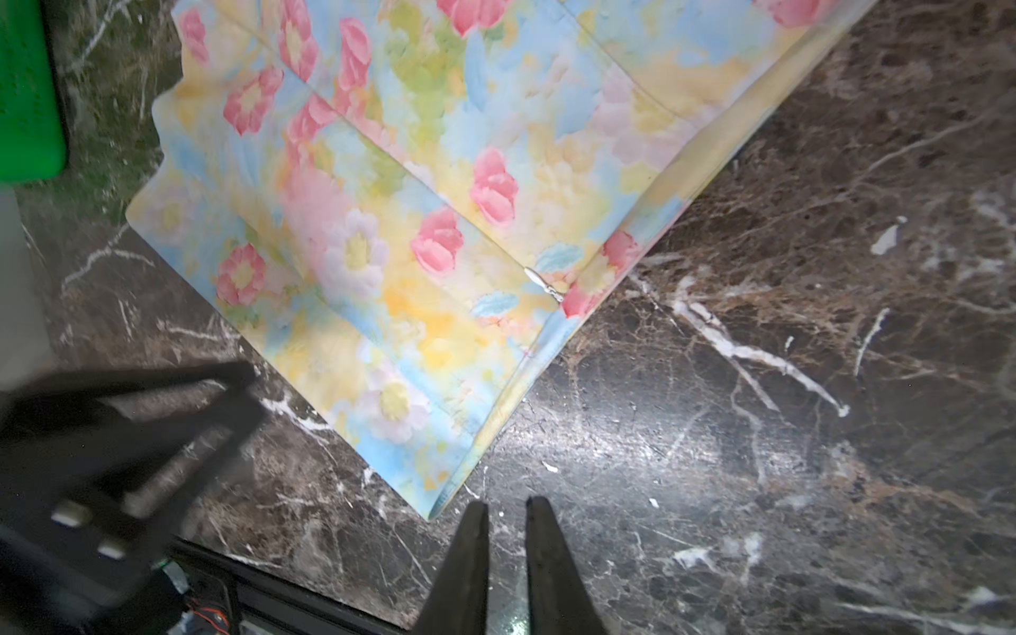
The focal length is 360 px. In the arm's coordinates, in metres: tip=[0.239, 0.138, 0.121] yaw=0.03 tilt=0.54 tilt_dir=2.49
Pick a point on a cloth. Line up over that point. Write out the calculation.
Cloth: pixel (428, 164)
Spot straight below the gripper: (589, 386)
Error right in the image: about -0.086 m
Error up in the image: about 0.113 m
Image right, in the arm's axes = (cos(yaw), sin(yaw)) = (cos(0.03), sin(0.03)) = (1.000, 0.030)
Image up, in the arm's axes = (-sin(yaw), cos(yaw)) = (-0.030, 1.000)
Move = error right * image right + error up * image up = -0.086 * (1.000, 0.030) + 0.113 * (-0.030, 1.000) = (-0.089, 0.110) m
Goal = tip + move = (0.239, 0.138) + (-0.089, 0.110) = (0.150, 0.248) m
Distance to move = sqrt((-0.089)^2 + 0.110^2) = 0.141 m
Lined up before moving (within 0.02 m)? 0.141 >= 0.02, so no
